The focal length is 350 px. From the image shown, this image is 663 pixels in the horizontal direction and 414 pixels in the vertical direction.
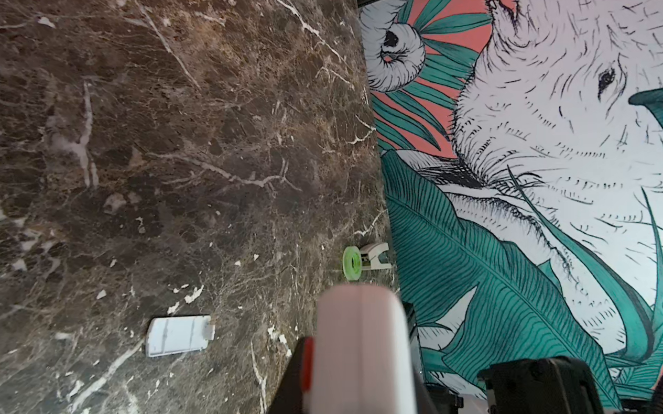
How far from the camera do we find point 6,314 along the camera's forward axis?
21.6 cm

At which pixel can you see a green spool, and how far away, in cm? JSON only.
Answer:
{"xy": [351, 260], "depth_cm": 60.9}

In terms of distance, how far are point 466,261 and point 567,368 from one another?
0.687 metres

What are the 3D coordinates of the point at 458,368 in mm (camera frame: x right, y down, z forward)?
(301, 346, 874)

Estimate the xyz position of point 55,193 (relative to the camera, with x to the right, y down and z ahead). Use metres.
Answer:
(-0.177, -0.010, 0.237)

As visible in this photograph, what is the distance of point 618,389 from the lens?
0.731m

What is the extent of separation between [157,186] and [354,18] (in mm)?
625

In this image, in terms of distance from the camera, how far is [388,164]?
0.877 metres

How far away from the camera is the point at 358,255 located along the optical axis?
62.3cm

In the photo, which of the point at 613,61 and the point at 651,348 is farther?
the point at 651,348

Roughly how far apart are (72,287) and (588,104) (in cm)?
84.1

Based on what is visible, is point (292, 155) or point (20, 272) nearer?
point (20, 272)

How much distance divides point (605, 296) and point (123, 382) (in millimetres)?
822

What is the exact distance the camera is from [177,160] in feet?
1.049

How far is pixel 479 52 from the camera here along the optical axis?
0.744 meters

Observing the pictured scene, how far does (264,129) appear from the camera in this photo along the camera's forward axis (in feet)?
1.423

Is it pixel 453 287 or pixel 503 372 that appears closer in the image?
pixel 503 372

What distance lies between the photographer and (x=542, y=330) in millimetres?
776
